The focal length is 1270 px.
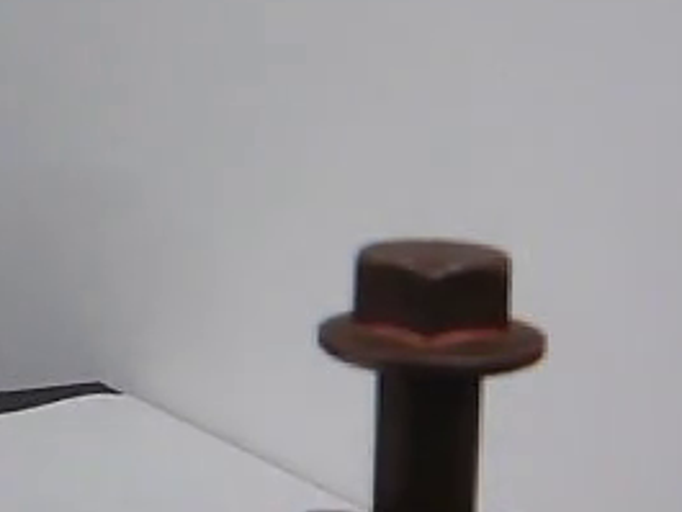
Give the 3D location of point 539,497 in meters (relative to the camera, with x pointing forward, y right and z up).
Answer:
(0.780, 0.123, -0.150)

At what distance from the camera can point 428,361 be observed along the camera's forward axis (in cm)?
10.7

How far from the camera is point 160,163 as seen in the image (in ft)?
2.929

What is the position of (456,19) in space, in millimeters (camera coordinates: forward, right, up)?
(783, 72, 146)

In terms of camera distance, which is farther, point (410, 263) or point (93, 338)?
point (93, 338)

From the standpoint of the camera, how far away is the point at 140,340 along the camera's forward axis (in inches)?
35.84

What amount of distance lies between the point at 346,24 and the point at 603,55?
17.2 centimetres

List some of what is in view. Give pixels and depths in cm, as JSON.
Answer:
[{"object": "bolt", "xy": [433, 320], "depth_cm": 11.0}]

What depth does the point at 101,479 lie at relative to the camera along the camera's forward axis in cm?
73.0

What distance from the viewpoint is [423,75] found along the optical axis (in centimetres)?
79.7

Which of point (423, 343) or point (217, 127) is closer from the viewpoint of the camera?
point (423, 343)

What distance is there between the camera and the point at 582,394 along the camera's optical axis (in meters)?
0.765

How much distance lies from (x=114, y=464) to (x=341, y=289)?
0.186m

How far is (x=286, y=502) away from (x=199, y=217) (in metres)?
0.216

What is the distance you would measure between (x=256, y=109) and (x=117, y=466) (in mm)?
256

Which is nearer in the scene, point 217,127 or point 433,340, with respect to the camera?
point 433,340

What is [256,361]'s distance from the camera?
34.25 inches

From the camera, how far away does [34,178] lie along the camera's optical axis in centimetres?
94.2
